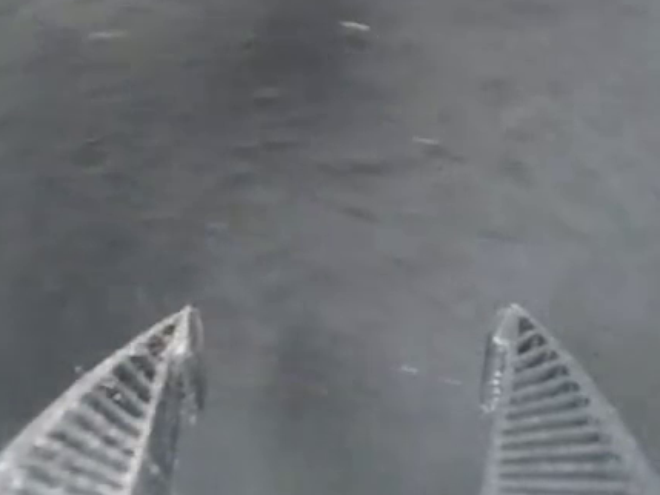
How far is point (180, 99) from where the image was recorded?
0.159 meters

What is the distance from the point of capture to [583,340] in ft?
0.530

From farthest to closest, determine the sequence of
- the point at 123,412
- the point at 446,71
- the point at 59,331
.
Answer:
the point at 446,71, the point at 59,331, the point at 123,412

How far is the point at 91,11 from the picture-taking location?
0.526 ft

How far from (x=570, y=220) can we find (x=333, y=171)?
2.18 inches

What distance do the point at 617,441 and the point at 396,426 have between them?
0.202ft

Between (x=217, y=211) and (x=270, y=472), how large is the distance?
0.190ft

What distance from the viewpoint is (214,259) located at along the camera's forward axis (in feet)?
0.507

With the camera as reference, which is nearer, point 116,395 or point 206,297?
point 116,395

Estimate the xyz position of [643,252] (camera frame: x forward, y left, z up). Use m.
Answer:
(0.167, -0.071, -0.001)

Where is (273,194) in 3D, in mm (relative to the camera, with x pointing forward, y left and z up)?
(158, 13, 12)

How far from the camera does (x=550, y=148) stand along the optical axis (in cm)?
16.8

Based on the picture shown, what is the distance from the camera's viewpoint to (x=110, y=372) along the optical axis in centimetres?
10.6

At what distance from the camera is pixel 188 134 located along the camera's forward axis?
0.158 m

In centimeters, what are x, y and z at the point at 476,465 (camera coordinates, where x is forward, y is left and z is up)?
(15.4, -3.1, -4.7)

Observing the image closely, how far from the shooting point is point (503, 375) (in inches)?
4.46

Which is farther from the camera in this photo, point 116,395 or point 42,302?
point 42,302

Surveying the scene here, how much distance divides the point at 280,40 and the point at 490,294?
0.076 m

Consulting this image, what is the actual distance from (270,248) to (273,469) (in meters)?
0.048

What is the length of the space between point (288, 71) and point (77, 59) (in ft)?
0.161

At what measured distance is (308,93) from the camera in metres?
0.163

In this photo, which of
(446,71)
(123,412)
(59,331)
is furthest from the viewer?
(446,71)

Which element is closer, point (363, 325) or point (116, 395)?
point (116, 395)
